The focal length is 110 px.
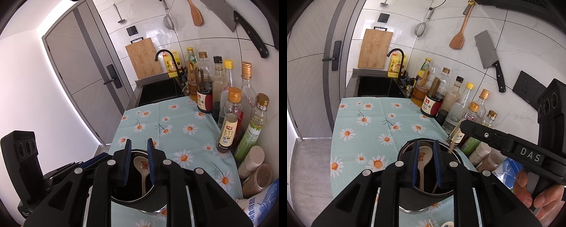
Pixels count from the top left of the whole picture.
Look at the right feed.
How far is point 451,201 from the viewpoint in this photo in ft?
0.749

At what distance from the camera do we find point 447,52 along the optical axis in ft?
1.775

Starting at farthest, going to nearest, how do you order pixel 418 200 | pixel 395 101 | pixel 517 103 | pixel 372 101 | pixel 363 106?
pixel 395 101 → pixel 372 101 → pixel 363 106 → pixel 517 103 → pixel 418 200

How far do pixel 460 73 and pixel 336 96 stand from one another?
44.08 inches

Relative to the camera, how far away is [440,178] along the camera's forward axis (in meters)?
0.071

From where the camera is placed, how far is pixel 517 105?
27.8 cm

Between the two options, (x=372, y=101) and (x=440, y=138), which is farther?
(x=372, y=101)

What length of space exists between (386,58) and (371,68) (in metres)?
0.169

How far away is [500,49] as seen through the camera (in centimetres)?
29.6

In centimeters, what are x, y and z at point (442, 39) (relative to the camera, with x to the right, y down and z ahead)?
(9.8, -50.2, 56.4)

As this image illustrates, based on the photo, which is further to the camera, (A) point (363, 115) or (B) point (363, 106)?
(B) point (363, 106)

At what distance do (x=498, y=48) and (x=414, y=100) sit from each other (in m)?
0.526

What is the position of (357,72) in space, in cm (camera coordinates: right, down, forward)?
(-62.0, -39.0, 75.4)

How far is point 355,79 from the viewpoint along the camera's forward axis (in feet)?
2.200

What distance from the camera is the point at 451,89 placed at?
0.468 meters

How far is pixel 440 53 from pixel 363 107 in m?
0.543

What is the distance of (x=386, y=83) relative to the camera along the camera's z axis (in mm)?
912

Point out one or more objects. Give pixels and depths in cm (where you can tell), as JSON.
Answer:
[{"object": "white ceramic spoon", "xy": [423, 157], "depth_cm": 18.7}, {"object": "dark cylindrical utensil holder", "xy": [426, 197], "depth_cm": 10.4}, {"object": "chopstick", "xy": [451, 148]}, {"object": "bottles", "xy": [433, 103], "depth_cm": 51.9}, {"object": "daisy-print cloth", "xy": [365, 126], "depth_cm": 36.0}]
